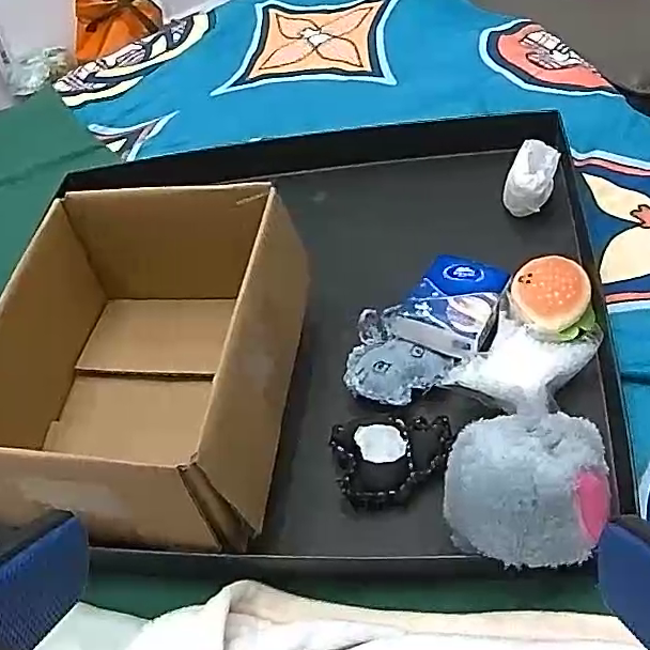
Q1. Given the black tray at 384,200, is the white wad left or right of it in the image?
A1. Right

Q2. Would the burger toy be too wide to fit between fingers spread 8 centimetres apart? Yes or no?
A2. No

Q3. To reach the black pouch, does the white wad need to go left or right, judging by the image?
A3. Left

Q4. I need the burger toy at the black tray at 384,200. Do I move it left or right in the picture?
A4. Left

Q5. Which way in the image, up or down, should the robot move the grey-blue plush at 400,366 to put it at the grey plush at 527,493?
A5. Down

